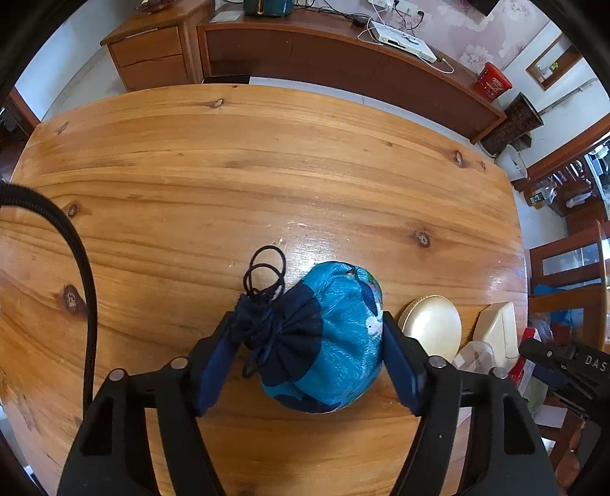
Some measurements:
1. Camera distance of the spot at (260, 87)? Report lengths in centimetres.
Looks like 16 cm.
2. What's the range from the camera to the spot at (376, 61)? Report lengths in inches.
31 in or so.
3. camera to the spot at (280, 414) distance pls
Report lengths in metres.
It's roughly 0.12 m from the lens.
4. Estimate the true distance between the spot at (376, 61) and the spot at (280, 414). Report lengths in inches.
~50 in
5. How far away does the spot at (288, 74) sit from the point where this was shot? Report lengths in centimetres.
94 cm or so.
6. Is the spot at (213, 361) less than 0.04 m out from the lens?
no
